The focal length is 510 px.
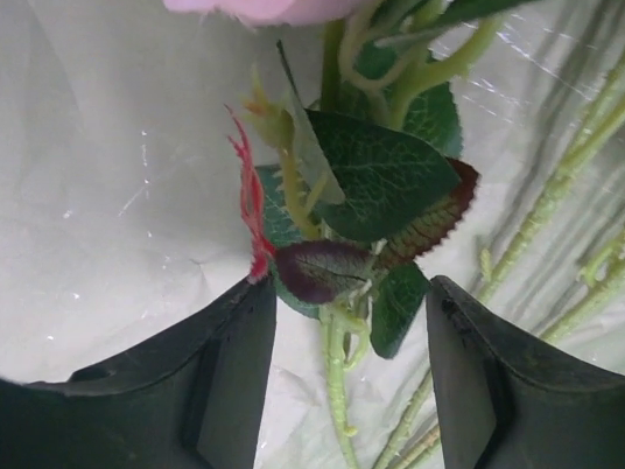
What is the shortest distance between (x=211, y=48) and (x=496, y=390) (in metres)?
0.089

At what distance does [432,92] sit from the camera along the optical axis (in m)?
0.105

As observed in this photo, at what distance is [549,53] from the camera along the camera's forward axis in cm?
12.0

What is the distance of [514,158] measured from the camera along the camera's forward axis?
0.461ft

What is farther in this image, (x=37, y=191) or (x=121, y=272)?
(x=121, y=272)

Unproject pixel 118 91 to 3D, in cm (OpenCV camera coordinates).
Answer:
(-4.2, -3.2, 11.4)

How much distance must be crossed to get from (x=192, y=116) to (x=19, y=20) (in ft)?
0.122

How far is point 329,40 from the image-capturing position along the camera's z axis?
9.6cm

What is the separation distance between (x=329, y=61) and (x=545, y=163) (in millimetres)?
80

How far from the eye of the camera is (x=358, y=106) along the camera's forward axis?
0.330 ft

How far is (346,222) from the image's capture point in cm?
10.1

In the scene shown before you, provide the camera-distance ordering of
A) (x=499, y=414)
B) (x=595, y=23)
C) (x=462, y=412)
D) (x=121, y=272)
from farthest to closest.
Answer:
(x=121, y=272) → (x=595, y=23) → (x=462, y=412) → (x=499, y=414)

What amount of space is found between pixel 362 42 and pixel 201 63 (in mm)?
39

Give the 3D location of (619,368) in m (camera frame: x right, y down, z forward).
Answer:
(0.156, 0.068, 0.243)

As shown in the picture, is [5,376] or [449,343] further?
[5,376]

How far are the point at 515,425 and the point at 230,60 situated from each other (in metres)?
0.092

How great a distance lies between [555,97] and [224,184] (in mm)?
91

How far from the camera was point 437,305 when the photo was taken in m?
0.118

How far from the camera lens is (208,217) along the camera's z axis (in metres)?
0.141

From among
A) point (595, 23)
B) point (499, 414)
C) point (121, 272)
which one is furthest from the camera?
point (121, 272)

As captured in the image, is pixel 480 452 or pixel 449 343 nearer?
pixel 480 452

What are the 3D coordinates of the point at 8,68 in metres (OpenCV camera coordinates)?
(-0.062, -0.034, 0.107)

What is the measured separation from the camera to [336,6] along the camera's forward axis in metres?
0.081
